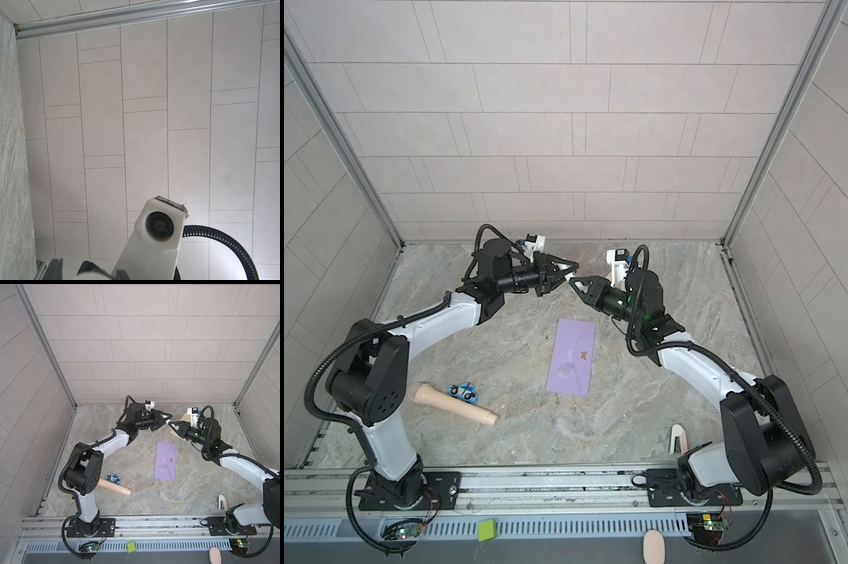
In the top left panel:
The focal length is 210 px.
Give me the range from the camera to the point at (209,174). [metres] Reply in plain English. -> The depth of the point at (209,174) is 0.691 metres.
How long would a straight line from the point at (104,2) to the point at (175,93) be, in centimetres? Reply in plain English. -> As the crow flies, the point at (104,2) to the point at (175,93) is 30.7 centimetres.
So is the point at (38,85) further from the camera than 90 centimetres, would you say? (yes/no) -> no
